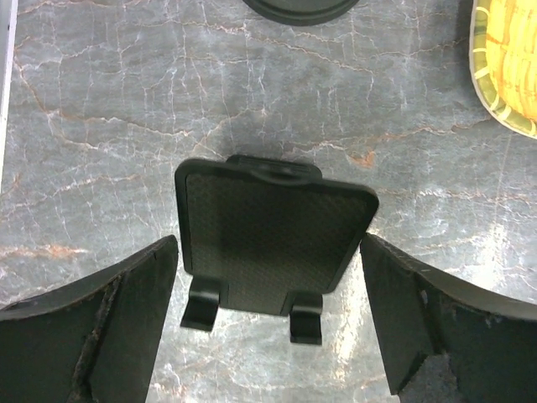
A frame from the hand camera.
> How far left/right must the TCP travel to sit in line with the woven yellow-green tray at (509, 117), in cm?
About 14.8 cm right, I think.
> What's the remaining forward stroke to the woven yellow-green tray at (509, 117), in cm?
8.8 cm forward.
